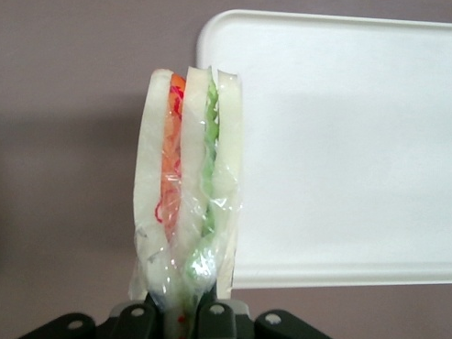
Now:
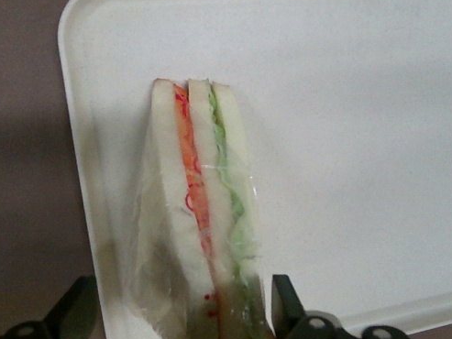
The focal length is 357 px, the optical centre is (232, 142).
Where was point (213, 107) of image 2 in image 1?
moved
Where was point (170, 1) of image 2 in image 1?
[269, 26]
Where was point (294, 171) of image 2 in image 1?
[334, 150]
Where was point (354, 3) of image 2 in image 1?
[392, 39]
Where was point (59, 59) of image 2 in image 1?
[195, 54]
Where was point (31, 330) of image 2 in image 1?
on the gripper
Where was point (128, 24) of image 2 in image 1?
[241, 38]
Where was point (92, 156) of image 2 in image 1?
hidden
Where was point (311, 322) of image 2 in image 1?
on the gripper
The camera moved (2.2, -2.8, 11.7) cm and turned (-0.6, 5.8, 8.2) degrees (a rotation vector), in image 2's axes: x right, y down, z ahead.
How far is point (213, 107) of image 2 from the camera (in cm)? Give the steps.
Match in image 1: it moved, so can't triangulate
Depth by eye ≈ 20.4 cm
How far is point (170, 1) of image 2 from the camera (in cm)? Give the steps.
Match in image 1: (269, 26)
Lens distortion: small
Corrected for the turn = (269, 26) rotated by (0.6, -5.8, -8.2) degrees = (216, 21)
Disparity in x = 216 − 170 = 46 px
Pixels from centre = 216 − 232 = -16 px
Depth = (focal length × move right − pixels from centre × move ahead) ÷ disparity = (357 × 2.2 − (-16) × 11.7) ÷ 46 = (785.4 − (-187.2)) ÷ 46 = 972.6 ÷ 46 = 21.1 cm
